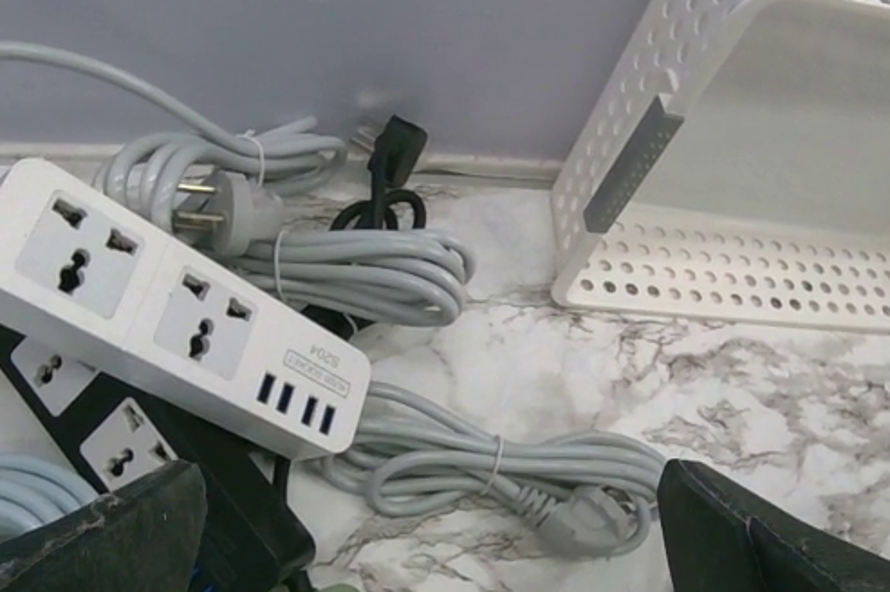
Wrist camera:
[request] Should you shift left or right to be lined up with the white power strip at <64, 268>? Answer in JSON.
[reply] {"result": "left"}
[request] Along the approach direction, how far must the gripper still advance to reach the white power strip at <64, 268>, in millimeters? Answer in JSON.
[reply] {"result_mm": 118}
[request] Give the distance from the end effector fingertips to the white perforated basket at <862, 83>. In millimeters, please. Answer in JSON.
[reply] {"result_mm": 411}
